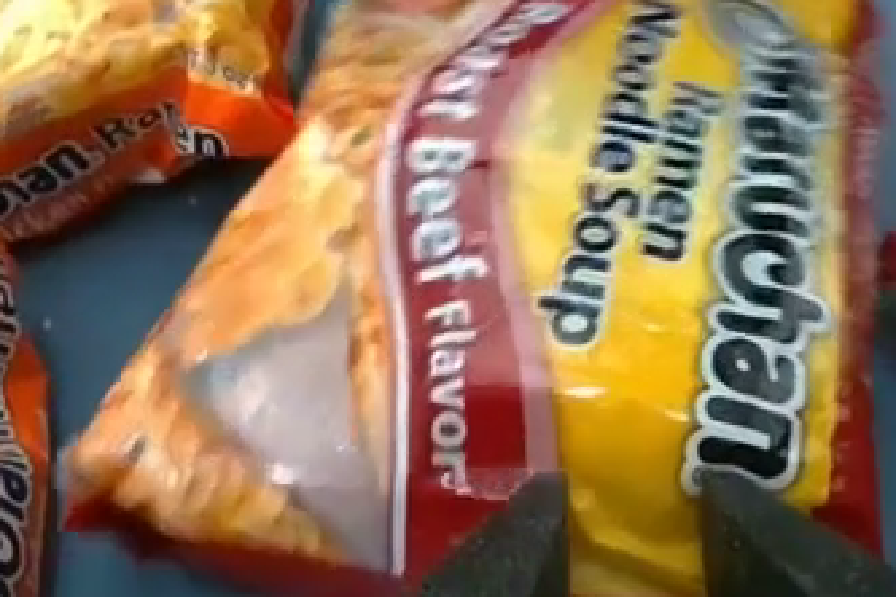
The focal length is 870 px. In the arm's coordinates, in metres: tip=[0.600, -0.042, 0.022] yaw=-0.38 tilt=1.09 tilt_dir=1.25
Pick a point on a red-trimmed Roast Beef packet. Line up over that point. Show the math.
Red-trimmed Roast Beef packet: at (579, 270)
Where the gripper would land: (639, 509)
Offset right in the image: about -0.004 m
Offset up in the image: about 0.024 m
Image right, in the arm's axes = (cos(yaw), sin(yaw)) = (cos(-0.38), sin(-0.38)) = (0.929, -0.371)
Image up, in the arm's axes = (-sin(yaw), cos(yaw)) = (0.371, 0.929)
Move = offset right * image right + offset up * image up = -0.004 * (0.929, -0.371) + 0.024 * (0.371, 0.929) = (0.005, 0.024) m
New position = tip + move = (0.600, -0.042) + (0.005, 0.024) = (0.605, -0.018) m
Length of the move = sqrt(0.005^2 + 0.024^2) = 0.025 m
Lined up to begin with (within 0.02 m)? 0.025 >= 0.02, so no
